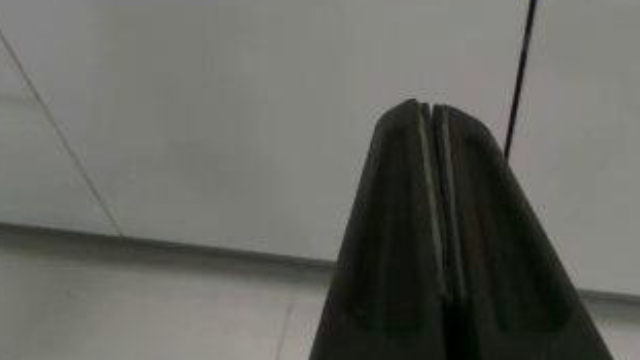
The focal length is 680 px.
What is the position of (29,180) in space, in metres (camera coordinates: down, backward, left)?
(-0.001, -0.711, 0.289)

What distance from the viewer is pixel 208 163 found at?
0.64 m

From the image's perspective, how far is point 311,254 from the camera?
2.451ft

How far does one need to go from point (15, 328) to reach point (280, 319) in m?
0.31

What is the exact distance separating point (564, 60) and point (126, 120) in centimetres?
36.9

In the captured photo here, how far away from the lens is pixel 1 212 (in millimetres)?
778

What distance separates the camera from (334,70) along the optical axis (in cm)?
51.7

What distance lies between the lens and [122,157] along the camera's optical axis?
652 mm

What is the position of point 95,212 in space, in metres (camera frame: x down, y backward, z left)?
(0.034, -0.745, 0.234)

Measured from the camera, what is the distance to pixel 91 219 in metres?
0.76

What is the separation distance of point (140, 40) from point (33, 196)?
297 mm

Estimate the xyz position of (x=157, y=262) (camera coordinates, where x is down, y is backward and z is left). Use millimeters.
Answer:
(101, -859, 195)

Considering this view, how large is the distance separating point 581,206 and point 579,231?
0.04 meters

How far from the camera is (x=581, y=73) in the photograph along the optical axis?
1.574 ft

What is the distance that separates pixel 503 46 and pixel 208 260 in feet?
1.66

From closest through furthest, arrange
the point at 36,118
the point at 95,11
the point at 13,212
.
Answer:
1. the point at 95,11
2. the point at 36,118
3. the point at 13,212

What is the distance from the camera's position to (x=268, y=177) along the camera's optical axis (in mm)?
649

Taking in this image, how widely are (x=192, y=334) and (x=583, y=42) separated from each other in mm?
546

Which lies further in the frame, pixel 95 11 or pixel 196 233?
pixel 196 233

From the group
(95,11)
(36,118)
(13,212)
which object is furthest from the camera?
(13,212)

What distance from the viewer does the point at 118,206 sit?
730 millimetres

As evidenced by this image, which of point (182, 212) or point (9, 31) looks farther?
point (182, 212)
